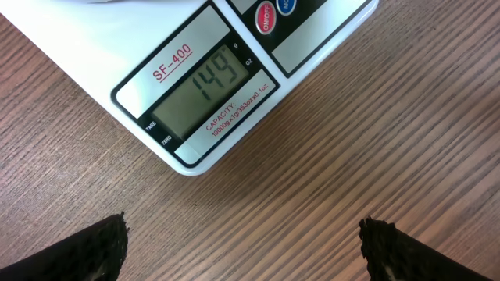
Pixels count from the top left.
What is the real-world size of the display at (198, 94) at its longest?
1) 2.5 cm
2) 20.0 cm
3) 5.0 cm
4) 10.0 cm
3) 5.0 cm
